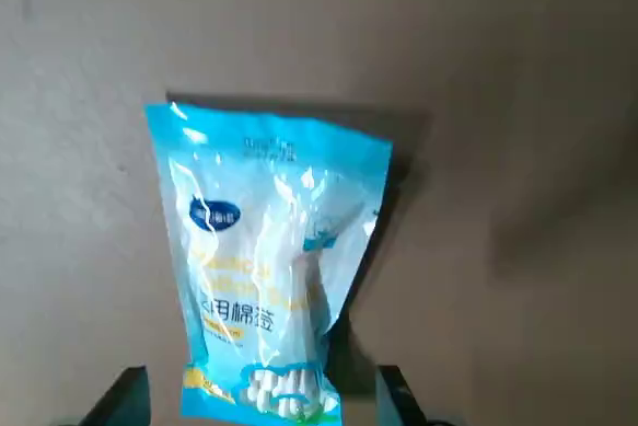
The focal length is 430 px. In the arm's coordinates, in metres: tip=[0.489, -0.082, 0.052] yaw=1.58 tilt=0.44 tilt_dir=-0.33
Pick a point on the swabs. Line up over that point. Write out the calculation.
Swabs: at (267, 265)
Going straight down, the gripper lands at: (282, 308)
Offset right in the picture: about -0.006 m
Offset up in the picture: about 0.019 m
Picture right, in the arm's axes = (cos(yaw), sin(yaw)) = (cos(1.58), sin(1.58)) = (-0.009, 1.000)
Picture up, in the arm's axes = (-sin(yaw), cos(yaw)) = (-1.000, -0.009)
Move = offset right * picture right + offset up * picture up = -0.006 * (-0.009, 1.000) + 0.019 * (-1.000, -0.009) = (-0.019, -0.006) m
Target = tip + move = (0.489, -0.082) + (-0.019, -0.006) = (0.470, -0.088) m
Length of the move = sqrt((-0.019)^2 + (-0.006)^2) = 0.01992 m
Lined up before the move (within 0.02 m)? 0.01992 < 0.02, so yes
